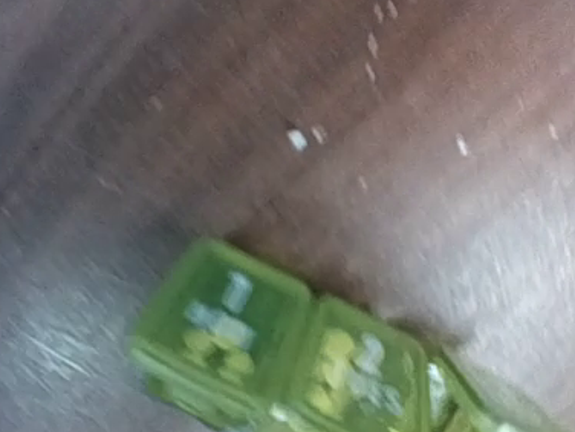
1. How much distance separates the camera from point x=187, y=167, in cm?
14
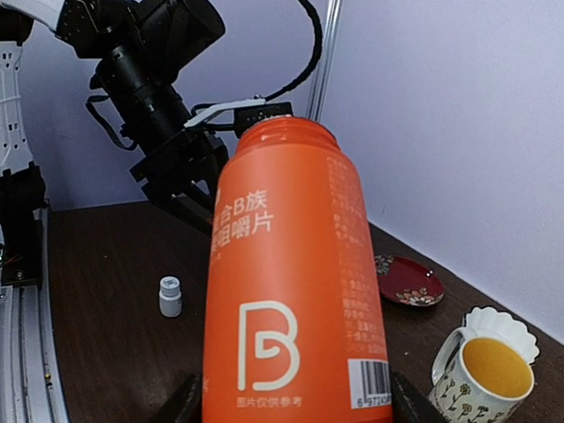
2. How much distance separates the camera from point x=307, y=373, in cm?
7
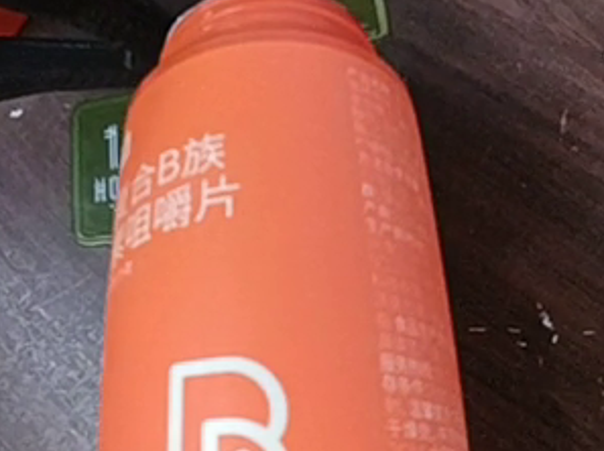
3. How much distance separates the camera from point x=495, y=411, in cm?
17
